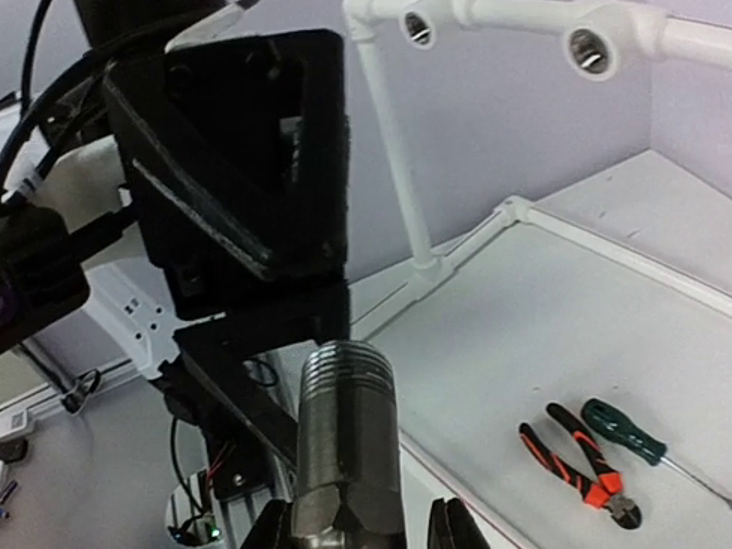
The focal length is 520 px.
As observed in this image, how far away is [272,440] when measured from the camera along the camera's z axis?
0.139 m

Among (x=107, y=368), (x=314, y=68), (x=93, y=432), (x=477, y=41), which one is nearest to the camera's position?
(x=314, y=68)

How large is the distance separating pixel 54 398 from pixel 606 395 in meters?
0.797

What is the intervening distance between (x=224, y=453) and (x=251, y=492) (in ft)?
0.200

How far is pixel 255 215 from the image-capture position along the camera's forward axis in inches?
3.62

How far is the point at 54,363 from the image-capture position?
68.3 cm

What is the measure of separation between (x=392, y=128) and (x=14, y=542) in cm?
73.7

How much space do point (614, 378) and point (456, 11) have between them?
0.408 meters

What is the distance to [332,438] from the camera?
0.283 ft

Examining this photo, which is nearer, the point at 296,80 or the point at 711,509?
the point at 296,80

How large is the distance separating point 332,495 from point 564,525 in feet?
1.430

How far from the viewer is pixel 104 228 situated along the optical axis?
14.7 centimetres

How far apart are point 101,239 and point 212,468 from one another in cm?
46.8

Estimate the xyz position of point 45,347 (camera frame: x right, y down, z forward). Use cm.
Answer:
(-48.3, 11.2, 67.3)

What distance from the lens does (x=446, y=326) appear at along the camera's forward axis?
0.641 metres

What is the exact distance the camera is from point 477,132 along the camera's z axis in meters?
0.693

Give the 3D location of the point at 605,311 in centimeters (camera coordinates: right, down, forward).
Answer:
(29.1, 4.6, 58.3)

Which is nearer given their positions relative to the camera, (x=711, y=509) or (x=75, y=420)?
(x=711, y=509)

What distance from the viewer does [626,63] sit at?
241 millimetres

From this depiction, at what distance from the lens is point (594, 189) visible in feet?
2.495

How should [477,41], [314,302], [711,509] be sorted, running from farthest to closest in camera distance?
[477,41] > [711,509] > [314,302]

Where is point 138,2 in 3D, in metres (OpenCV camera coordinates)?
(-0.092, -0.109, 0.174)
